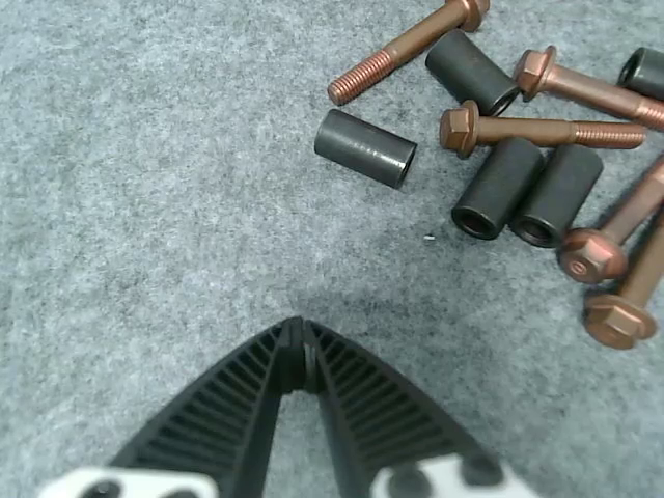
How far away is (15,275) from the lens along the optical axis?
0.167m

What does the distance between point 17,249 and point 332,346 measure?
0.421ft

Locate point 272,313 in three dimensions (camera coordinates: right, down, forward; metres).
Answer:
(-0.020, 0.022, 0.161)

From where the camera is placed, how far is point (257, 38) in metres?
0.199

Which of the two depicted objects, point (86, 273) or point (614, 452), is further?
point (86, 273)

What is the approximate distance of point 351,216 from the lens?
0.172 meters

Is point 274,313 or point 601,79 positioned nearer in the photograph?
point 274,313

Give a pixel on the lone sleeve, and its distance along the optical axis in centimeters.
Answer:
(365, 148), 16.4 centimeters

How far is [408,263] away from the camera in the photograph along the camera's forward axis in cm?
16.6

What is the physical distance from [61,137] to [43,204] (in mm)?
29

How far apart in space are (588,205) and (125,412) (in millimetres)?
176

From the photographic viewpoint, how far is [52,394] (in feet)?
0.505

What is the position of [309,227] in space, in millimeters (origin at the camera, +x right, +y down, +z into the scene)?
(-8, -8, 171)

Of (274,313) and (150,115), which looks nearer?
(274,313)

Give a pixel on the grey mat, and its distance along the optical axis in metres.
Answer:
(126, 208), 0.175 metres

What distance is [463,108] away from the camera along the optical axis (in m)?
0.168

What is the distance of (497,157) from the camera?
0.163 metres

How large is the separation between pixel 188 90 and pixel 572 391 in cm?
17.9

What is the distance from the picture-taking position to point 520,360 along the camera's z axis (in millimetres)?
155
